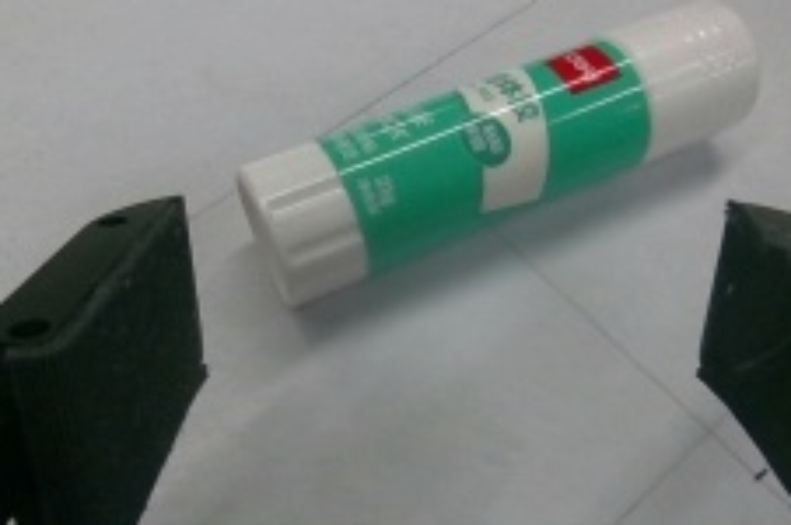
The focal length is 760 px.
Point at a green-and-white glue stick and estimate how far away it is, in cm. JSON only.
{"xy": [404, 180], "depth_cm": 12.5}
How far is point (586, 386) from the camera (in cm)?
13.3
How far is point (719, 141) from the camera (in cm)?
15.8
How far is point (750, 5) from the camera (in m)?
0.176
